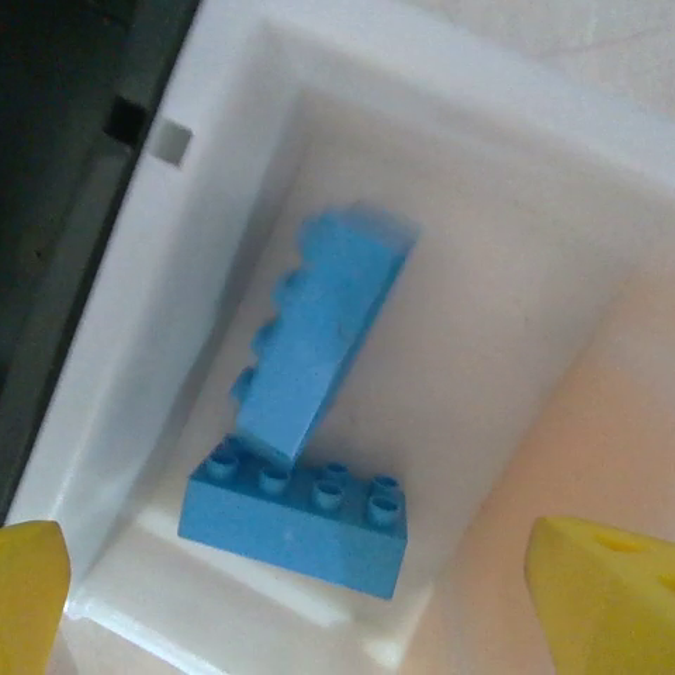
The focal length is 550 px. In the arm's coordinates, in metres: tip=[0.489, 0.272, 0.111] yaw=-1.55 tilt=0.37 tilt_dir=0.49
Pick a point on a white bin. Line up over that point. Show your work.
White bin: at (504, 281)
Spot straight below the gripper: (339, 414)
Gap right in the image: about 0.048 m
Gap up in the image: about 0.042 m
Image right, in the arm's axes = (cos(yaw), sin(yaw)) = (cos(-1.55), sin(-1.55)) = (0.021, -1.000)
Image up, in the arm's axes = (-sin(yaw), cos(yaw)) = (1.000, 0.021)
Move = gap right * image right + gap up * image up = 0.048 * (0.021, -1.000) + 0.042 * (1.000, 0.021) = (0.043, -0.047) m
New position = tip + move = (0.489, 0.272) + (0.043, -0.047) = (0.532, 0.225) m
Distance to move = sqrt(0.043^2 + (-0.047)^2) = 0.064 m
Lined up before moving (within 0.02 m)? 0.064 >= 0.02, so no
